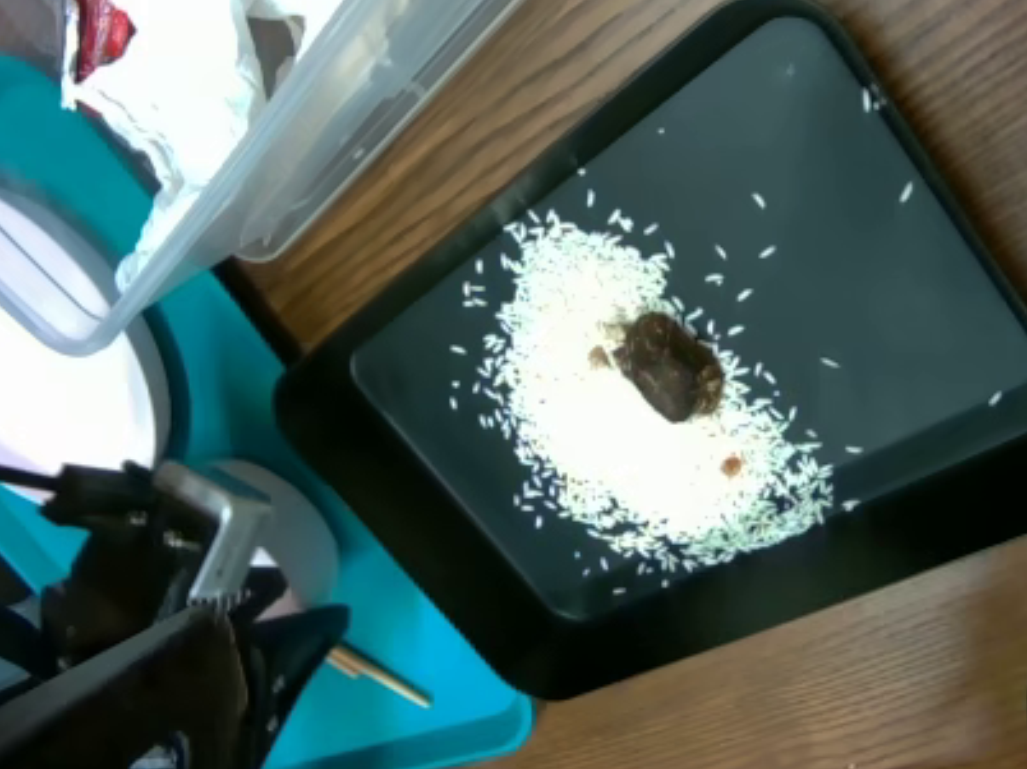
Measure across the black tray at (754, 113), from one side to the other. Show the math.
True size ≈ 19.6 cm
Edges: (526, 172), (814, 609)
Size in the image = √((814 − 526)² + (609 − 172)²) = 523 px
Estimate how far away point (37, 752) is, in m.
0.064
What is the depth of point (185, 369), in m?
0.404
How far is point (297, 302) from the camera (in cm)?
36.7
